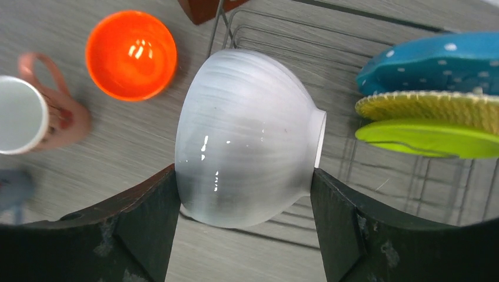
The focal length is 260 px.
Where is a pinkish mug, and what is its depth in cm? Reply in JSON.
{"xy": [46, 123], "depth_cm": 26.4}
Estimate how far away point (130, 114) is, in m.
0.368
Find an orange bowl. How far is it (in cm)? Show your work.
Location: (130, 52)
Edges: (85, 56), (176, 56)
Span in pixels = 176 - 85 = 91 px
Physical span ~ 11.1 cm
Depth = focal length * physical span / span in pixels = 260 * 11.1 / 91 = 31.7 cm
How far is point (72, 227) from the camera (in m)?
0.056
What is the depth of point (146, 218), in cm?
9.5
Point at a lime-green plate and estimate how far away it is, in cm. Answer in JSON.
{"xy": [423, 137], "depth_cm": 26.8}
